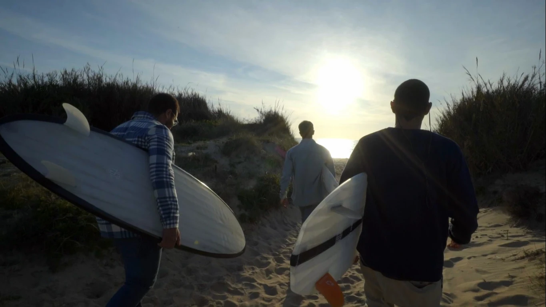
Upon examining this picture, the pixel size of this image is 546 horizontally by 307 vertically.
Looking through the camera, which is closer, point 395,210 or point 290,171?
point 395,210

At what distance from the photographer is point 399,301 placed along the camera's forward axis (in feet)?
5.66

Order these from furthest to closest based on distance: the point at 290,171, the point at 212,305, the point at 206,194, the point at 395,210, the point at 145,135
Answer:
the point at 290,171 → the point at 212,305 → the point at 206,194 → the point at 145,135 → the point at 395,210

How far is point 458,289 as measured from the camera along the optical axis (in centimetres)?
375

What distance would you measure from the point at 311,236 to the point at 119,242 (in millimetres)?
1190

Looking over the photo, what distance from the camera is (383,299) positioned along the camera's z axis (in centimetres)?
187

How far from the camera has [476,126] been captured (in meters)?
8.11

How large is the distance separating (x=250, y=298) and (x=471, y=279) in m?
2.76

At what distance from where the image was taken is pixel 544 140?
6.82m

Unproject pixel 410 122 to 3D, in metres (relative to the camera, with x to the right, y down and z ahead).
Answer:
(0.76, -0.17, 1.75)

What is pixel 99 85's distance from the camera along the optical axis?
9.61m

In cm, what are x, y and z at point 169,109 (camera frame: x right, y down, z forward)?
(-77, -33, 233)

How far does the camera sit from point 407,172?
1671 mm

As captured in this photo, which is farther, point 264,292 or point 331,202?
point 264,292

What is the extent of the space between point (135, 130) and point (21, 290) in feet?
7.46

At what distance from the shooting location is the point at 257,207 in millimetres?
6223

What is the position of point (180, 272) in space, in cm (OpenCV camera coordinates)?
(-121, 155, 410)

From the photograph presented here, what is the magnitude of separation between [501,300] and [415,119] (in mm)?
2811

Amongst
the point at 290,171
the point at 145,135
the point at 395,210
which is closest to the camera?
the point at 395,210

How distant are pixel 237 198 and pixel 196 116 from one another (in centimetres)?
832

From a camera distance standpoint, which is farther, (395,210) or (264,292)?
(264,292)

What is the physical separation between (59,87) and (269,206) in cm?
640

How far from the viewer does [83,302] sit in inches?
122
